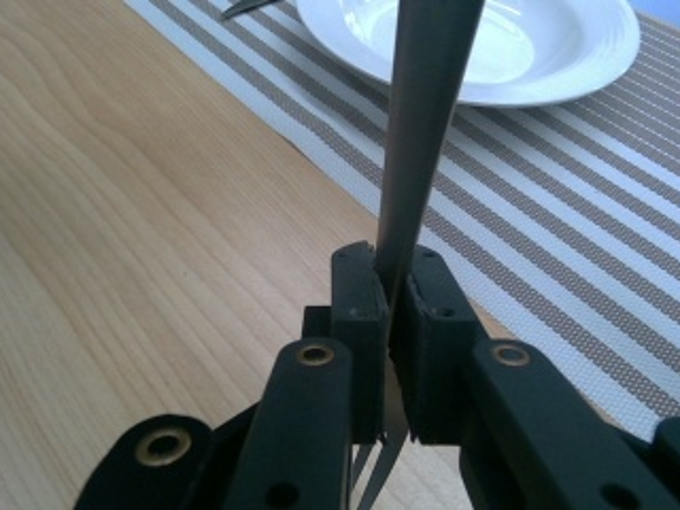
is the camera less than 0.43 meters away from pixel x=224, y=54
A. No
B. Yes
B
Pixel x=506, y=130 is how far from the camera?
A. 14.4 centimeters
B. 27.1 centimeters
B
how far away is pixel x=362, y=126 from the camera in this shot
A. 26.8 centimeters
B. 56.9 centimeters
A
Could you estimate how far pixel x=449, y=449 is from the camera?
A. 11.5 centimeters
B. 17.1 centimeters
B
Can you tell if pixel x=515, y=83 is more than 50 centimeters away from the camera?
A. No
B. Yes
A
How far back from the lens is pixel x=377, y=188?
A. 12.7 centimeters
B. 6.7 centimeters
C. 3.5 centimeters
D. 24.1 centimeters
D
